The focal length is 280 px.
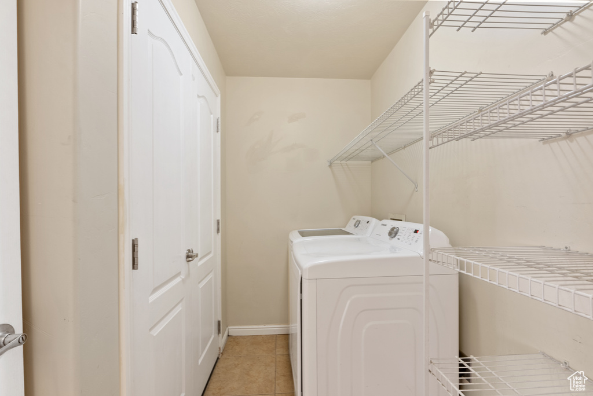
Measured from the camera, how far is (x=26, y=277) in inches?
26.9

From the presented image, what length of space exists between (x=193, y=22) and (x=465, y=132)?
1.60 meters

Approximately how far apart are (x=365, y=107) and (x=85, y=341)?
8.59ft

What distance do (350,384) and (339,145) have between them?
6.37ft

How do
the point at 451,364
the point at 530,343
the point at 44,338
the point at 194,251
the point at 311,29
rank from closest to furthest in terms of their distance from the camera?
the point at 44,338 → the point at 530,343 → the point at 451,364 → the point at 194,251 → the point at 311,29

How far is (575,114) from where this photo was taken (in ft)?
2.66

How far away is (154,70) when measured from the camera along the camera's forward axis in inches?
44.5

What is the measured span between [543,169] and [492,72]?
48 cm

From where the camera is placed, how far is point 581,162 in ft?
2.79

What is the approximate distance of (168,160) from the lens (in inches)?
49.6

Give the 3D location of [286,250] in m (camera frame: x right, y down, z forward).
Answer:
(-0.09, 0.48, 2.59)

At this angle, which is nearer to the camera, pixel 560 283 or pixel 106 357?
pixel 560 283

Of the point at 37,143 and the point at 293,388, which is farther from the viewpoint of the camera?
the point at 293,388

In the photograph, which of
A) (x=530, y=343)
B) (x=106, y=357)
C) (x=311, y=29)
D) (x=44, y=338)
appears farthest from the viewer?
(x=311, y=29)

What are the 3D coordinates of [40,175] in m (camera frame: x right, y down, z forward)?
(-0.62, -0.05, 0.68)

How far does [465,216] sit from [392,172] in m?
0.89

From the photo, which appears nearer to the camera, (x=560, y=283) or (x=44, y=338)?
(x=560, y=283)

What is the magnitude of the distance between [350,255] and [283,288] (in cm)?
143

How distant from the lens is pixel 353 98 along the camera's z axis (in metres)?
2.68

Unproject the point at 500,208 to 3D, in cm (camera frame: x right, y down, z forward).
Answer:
(84, 4, 116)

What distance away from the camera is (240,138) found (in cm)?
257

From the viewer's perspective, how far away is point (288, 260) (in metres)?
2.44

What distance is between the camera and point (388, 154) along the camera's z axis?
91.1 inches
